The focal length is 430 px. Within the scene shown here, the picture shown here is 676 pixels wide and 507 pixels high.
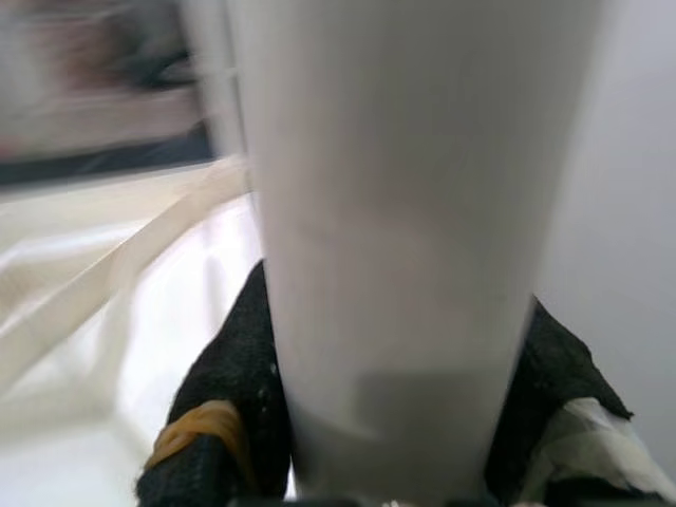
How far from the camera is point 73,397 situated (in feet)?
0.860

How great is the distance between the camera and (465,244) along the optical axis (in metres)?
0.058

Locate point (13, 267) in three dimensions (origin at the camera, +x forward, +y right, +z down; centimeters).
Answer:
(38.3, -29.3, 1.5)

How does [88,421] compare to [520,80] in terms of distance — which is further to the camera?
[88,421]

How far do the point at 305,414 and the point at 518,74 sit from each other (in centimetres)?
5.2

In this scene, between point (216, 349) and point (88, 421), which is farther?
point (88, 421)

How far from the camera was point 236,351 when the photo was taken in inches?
2.42

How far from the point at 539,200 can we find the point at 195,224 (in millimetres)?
393

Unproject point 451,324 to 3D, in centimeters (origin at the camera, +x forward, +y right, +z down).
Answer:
(6.0, 1.6, 1.0)

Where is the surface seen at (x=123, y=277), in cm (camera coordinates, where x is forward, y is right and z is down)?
(35.4, -17.9, 2.2)

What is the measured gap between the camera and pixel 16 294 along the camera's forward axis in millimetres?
349

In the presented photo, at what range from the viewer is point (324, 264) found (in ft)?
0.200

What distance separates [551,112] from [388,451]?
50mm

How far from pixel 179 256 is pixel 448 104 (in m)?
0.361

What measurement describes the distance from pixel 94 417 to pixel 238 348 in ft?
0.785

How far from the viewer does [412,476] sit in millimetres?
60

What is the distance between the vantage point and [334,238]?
2.36 inches

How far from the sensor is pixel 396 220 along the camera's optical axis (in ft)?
0.188

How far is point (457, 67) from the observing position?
51mm

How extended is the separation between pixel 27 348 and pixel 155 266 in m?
0.107

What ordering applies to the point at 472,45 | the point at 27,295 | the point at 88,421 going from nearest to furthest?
1. the point at 472,45
2. the point at 88,421
3. the point at 27,295

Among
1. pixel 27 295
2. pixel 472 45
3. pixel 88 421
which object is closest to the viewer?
pixel 472 45

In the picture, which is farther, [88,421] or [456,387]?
[88,421]
